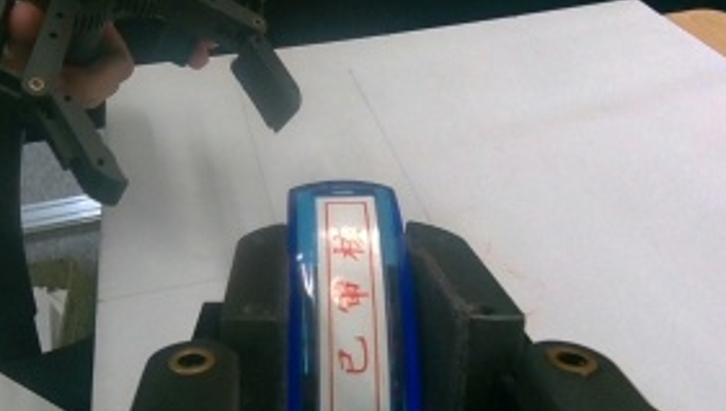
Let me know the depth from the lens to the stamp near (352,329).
0.084 meters

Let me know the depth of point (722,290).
0.318 meters

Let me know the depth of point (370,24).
0.674 meters

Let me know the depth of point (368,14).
0.665 meters

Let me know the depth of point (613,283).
0.318 meters

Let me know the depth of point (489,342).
0.075 meters

